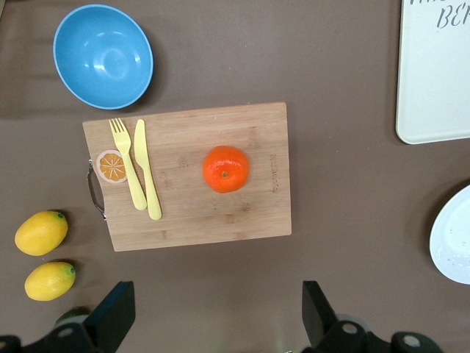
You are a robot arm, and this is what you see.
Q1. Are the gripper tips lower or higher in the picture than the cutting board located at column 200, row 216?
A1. In the picture, the gripper tips appear lower than the cutting board located at column 200, row 216.

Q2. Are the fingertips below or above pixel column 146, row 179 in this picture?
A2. In the picture, the fingertips are below pixel column 146, row 179.

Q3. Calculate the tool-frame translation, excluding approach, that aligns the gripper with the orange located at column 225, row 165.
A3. The sideways and vertical offset from the gripper's axis to the orange located at column 225, row 165 is 0.3 in left and 2.4 in up.

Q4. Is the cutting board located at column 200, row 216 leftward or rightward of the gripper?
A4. The cutting board located at column 200, row 216? left.

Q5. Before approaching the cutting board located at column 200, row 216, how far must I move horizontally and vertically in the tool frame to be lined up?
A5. Move the gripper 2.2 in left and 1.3 in down.

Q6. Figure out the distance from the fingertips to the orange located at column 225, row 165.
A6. Distance is 10.7 in.

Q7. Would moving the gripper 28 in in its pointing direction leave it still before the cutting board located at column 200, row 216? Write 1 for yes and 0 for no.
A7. 0

